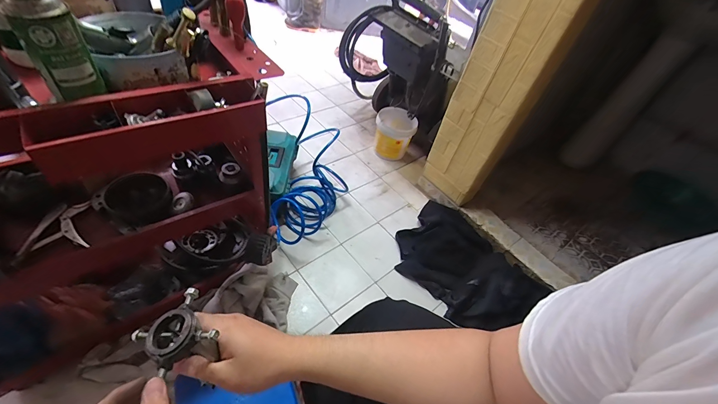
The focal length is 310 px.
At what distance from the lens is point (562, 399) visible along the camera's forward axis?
0.27 metres

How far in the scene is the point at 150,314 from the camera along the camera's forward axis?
34.66 inches

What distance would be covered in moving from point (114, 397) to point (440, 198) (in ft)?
4.54

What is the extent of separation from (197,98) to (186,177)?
0.40 meters

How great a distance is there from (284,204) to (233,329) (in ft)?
3.09

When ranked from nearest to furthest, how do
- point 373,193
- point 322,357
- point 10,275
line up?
point 322,357
point 10,275
point 373,193

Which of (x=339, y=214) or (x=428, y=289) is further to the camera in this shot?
(x=339, y=214)

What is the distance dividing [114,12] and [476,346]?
2.817ft

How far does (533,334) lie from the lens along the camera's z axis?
11.67 inches

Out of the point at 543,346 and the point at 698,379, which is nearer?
the point at 698,379

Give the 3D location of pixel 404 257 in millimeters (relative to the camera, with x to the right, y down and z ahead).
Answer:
(179, 219, 1240)

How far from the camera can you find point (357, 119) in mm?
1981

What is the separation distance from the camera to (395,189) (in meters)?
1.53

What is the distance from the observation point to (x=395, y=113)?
5.602 feet

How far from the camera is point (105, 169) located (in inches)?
29.76

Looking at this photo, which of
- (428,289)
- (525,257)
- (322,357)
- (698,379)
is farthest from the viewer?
(525,257)

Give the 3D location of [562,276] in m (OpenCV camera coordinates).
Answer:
(0.826, 0.300, 1.264)

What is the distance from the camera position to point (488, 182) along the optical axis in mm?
1679

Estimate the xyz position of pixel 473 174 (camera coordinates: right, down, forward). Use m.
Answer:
(0.496, -0.121, 1.352)

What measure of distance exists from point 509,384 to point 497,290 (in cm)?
82.2

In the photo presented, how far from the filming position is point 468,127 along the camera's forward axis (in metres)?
1.23

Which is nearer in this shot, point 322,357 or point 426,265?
point 322,357

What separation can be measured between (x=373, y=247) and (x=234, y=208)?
56.3 centimetres
